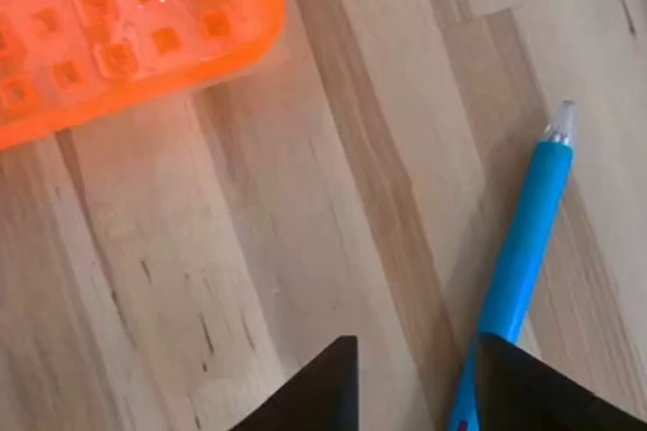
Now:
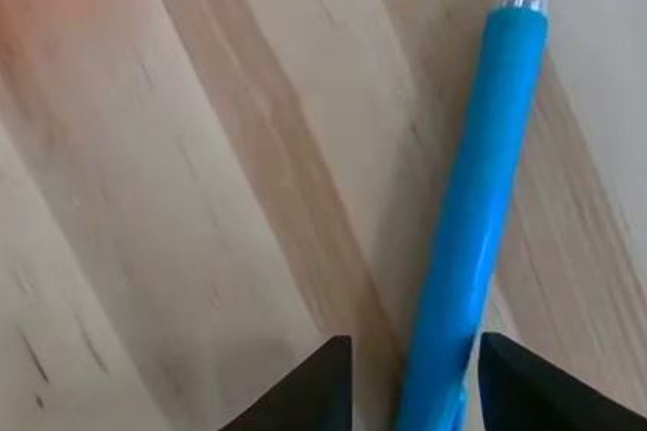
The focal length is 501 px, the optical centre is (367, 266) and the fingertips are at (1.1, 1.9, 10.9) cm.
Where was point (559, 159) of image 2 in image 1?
[574, 237]
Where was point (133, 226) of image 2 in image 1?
[289, 252]
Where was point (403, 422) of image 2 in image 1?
[457, 409]
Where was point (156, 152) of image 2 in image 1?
[313, 205]
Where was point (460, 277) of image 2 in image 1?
[505, 311]
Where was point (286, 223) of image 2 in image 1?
[392, 261]
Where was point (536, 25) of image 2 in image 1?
[566, 153]
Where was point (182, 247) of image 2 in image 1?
[320, 270]
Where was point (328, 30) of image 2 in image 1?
[434, 141]
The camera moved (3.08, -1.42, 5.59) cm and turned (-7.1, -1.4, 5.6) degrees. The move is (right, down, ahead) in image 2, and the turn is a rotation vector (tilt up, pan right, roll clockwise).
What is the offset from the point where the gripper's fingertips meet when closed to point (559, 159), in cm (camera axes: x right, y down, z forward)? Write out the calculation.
Match in image 1: (574, 237)
Lens distortion: small
Without the rotation = (574, 237) rotated by (7.1, 1.4, -5.6) degrees = (585, 152)
Parallax in x = 585 - 559 = 26 px
Pixels from centre = 585 - 367 = 218 px
Depth = (focal length * move right - pixels from centre * move ahead) / parallax = (501 * 3.08 - 218 * 5.59) / 26 = (1543.08 - 1218.62) / 26 = 324.46 / 26 = 12.5 cm
Right of the camera = (x - centre x) * depth / focal length = (559 - 367) * 12.5 / 501 = 4.8 cm
Down from the camera = (y - centre y) * depth / focal length = (159 - 266) * 12.5 / 501 = -2.7 cm
Offset = (right, down, depth) - fingertips = (4.8, -2.7, 12.5) - (1.1, 1.9, 10.9) = (3.7, -4.6, 1.6) cm
Would the fingertips close on that exact spot? no
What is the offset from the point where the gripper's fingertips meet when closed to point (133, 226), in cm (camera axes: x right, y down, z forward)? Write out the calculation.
Match in image 1: (289, 252)
Lens distortion: small
Without the rotation = (289, 252) rotated by (7.1, 1.4, -5.6) degrees = (297, 197)
Parallax in x = 297 - 133 = 164 px
Pixels from centre = 297 - 367 = -70 px
Depth = (focal length * move right - pixels from centre * move ahead) / parallax = (501 * 3.08 - (-70) * 5.59) / 164 = (1543.08 - (-391.3)) / 164 = 1934.38 / 164 = 11.8 cm
Right of the camera = (x - centre x) * depth / focal length = (133 - 367) * 11.8 / 501 = -5.5 cm
Down from the camera = (y - centre y) * depth / focal length = (226 - 266) * 11.8 / 501 = -0.9 cm
Offset = (right, down, depth) - fingertips = (-5.5, -0.9, 11.8) - (1.1, 1.9, 10.9) = (-6.6, -2.8, 0.9) cm
Would the fingertips close on that exact spot? no
